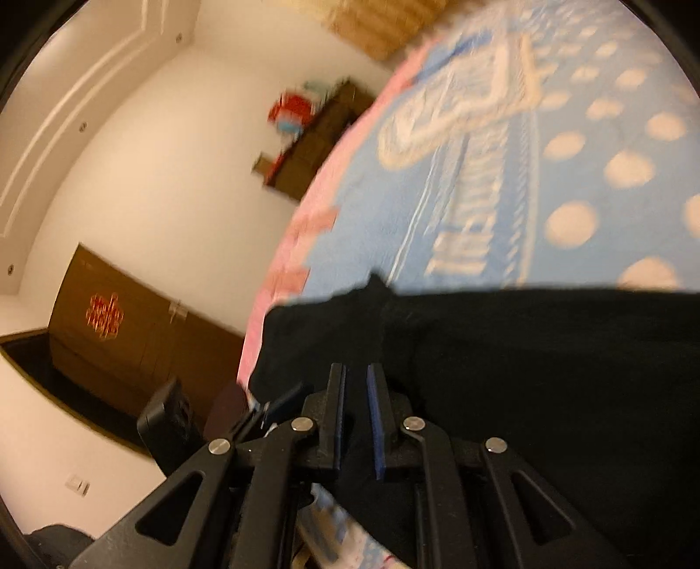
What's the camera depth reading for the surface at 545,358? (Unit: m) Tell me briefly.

0.082 m from the camera.

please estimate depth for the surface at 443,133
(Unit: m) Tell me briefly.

0.262 m or so.

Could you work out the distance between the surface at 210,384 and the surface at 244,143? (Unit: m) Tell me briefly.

Estimated: 2.077 m.

